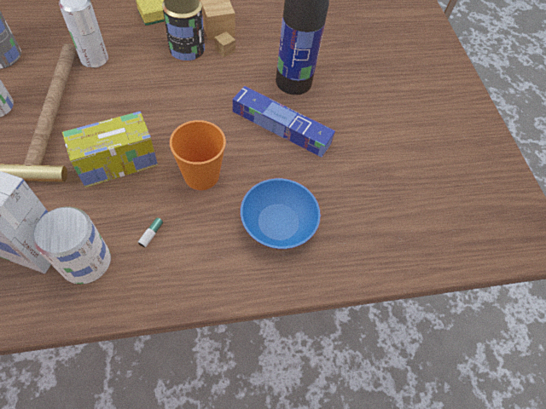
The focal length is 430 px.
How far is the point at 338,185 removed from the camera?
2.499 ft

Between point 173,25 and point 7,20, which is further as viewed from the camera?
point 7,20

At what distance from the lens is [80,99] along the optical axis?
81.3cm

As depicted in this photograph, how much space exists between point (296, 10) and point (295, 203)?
318mm

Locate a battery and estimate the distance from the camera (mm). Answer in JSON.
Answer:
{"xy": [150, 232], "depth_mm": 672}

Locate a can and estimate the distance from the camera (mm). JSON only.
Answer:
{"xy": [84, 31], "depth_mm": 781}

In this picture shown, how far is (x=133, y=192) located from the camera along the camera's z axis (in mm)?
721

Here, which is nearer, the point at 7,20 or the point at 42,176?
the point at 42,176

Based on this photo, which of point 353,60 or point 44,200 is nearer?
point 44,200

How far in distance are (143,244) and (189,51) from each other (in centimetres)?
42.3

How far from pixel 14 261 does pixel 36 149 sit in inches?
7.71

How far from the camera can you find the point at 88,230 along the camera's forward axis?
0.56m

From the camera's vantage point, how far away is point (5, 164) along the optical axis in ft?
2.30

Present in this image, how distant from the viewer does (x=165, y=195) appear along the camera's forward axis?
72.3 centimetres

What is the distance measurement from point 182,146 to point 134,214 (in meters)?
0.14

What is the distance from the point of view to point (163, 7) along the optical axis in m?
0.80

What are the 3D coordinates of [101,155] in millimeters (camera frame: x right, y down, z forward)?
(-270, -77, 670)

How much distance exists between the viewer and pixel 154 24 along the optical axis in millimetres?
937

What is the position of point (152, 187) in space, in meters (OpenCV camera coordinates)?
(-0.206, -0.030, 0.729)

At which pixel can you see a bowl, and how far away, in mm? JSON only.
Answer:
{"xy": [280, 213], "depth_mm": 719}
